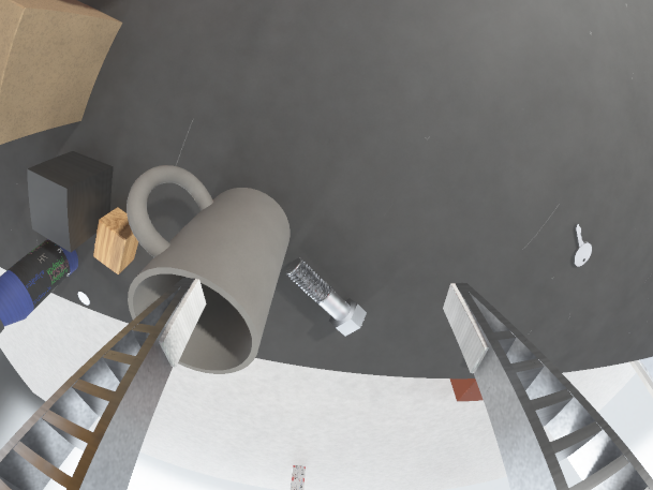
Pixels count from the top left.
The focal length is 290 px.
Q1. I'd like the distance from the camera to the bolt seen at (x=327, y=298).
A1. 20.5 cm

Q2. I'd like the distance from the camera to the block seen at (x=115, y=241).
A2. 17.8 cm

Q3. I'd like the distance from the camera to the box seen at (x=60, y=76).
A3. 10.6 cm

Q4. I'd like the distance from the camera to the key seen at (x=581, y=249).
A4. 19.7 cm

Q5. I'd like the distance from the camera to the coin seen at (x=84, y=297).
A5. 24.4 cm

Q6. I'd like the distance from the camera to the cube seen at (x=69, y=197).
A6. 13.6 cm

